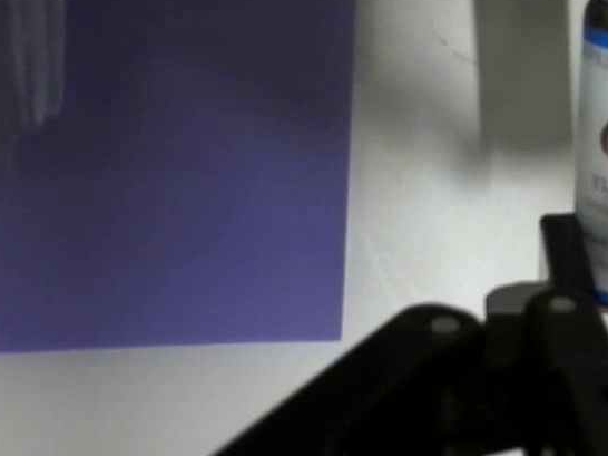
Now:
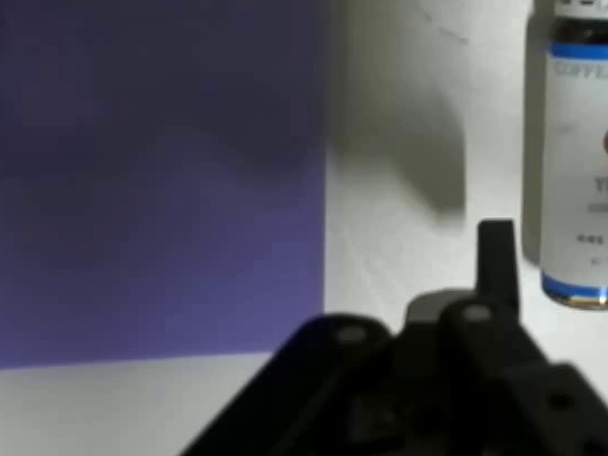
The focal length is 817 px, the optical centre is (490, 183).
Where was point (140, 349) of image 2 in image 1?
[176, 338]
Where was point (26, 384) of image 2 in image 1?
[71, 368]
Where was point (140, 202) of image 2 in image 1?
[182, 204]
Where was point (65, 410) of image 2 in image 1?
[105, 393]
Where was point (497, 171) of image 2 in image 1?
[502, 180]
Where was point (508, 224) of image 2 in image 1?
moved
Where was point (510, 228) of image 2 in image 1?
moved
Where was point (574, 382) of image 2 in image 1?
on the gripper
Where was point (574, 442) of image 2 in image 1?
on the gripper
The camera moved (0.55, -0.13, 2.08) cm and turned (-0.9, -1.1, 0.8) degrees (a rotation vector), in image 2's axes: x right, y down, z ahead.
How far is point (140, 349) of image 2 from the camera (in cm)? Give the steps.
Same point in image 1: (176, 338)
Lens distortion: small
With the camera's turn undone = (176, 338) rotated by (0.9, 1.1, -0.8) degrees = (197, 328)
Shift in x = 197 - 140 = 57 px
Pixels from centre = 197 - 490 = -293 px
Depth = (focal length * move right - pixels from centre * move ahead) / shift = (817 * 0.55 - (-293) * 2.08) / 57 = (449.35 - (-609.44)) / 57 = 1058.79 / 57 = 18.6 cm
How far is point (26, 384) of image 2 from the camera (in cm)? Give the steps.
Same point in image 1: (71, 368)
Lens distortion: small
With the camera's turn undone = (71, 368) rotated by (0.9, 1.1, -0.8) degrees = (95, 359)
Shift in x = 95 - 26 = 69 px
Pixels from centre = 95 - 490 = -395 px
Depth = (focal length * move right - pixels from centre * move ahead) / shift = (817 * 0.55 - (-395) * 2.08) / 69 = (449.35 - (-821.6)) / 69 = 1270.95 / 69 = 18.4 cm
